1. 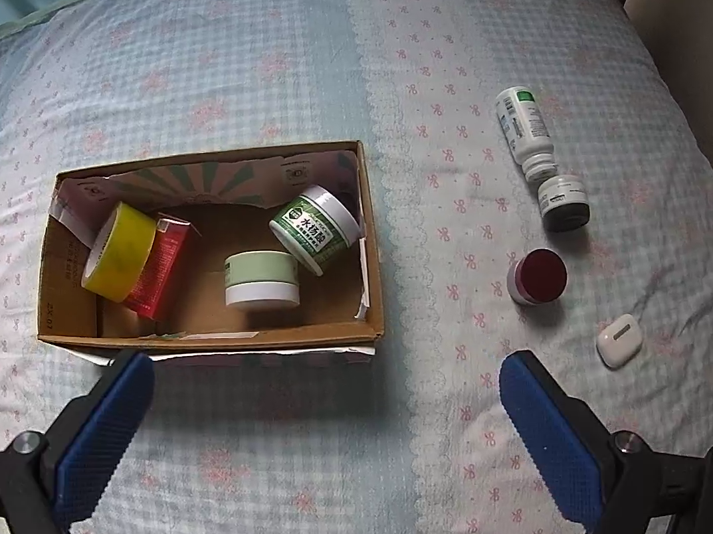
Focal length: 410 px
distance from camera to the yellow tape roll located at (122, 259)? ~0.339 meters
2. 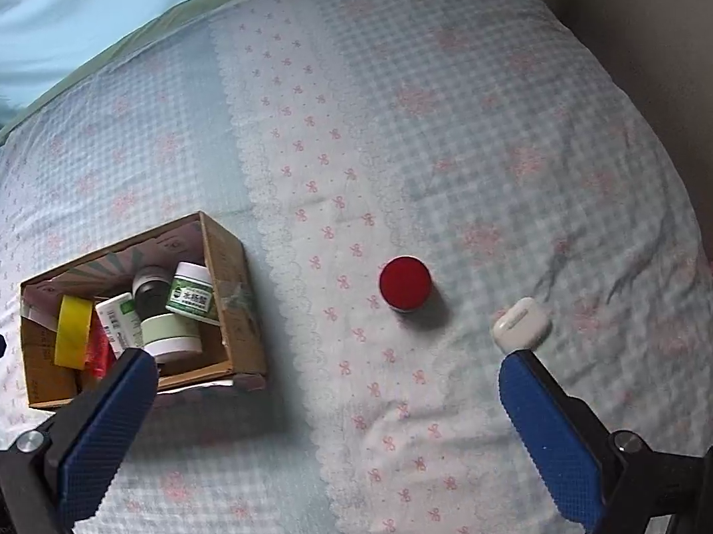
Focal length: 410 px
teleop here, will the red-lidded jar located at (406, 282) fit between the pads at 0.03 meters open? No
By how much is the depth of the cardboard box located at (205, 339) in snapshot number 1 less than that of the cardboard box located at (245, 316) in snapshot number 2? 0.110 meters
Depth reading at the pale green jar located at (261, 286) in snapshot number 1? ~0.339 meters
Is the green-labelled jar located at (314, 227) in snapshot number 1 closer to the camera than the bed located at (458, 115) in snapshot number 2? Yes
